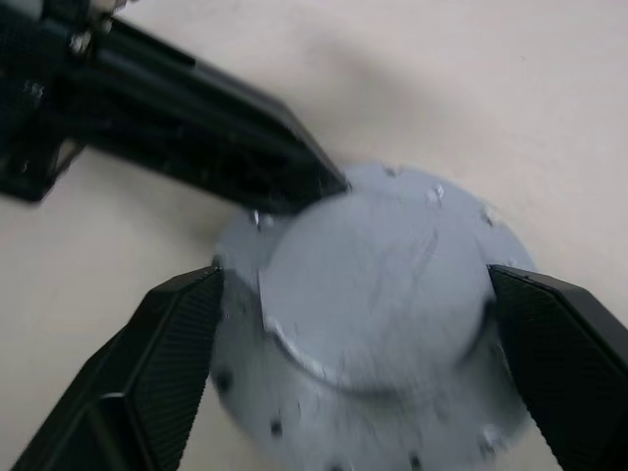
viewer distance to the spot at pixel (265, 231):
10.3 cm
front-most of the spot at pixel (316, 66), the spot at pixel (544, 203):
The spot at pixel (544, 203)
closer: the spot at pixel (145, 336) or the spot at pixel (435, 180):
The spot at pixel (145, 336)
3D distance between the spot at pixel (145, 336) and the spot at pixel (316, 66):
16.4 cm
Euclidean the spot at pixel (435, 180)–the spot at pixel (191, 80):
7.0 cm
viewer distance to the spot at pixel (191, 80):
8.4 cm
